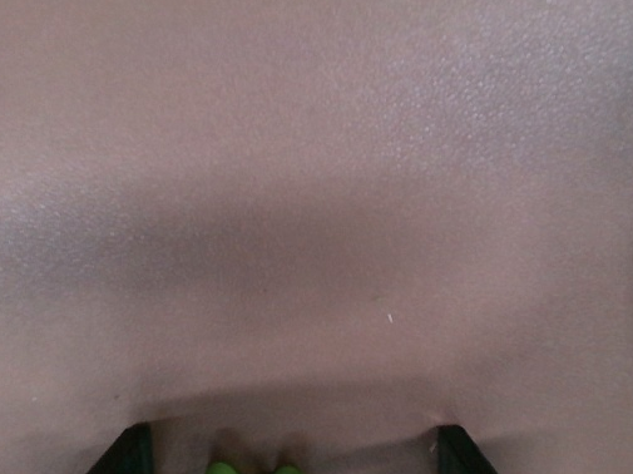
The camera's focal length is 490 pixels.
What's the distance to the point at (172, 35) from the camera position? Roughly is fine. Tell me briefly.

The camera is separated from the point at (172, 35) by 13 cm.

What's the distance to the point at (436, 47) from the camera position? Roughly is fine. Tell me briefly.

The camera is separated from the point at (436, 47) by 12 cm.

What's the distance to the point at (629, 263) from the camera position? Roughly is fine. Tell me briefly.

The camera is separated from the point at (629, 263) by 13 cm.

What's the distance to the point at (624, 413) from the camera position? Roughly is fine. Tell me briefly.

The camera is separated from the point at (624, 413) by 13 cm.

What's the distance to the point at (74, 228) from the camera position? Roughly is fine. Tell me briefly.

The camera is separated from the point at (74, 228) by 14 cm.

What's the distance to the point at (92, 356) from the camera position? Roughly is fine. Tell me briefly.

The camera is separated from the point at (92, 356) by 14 cm.

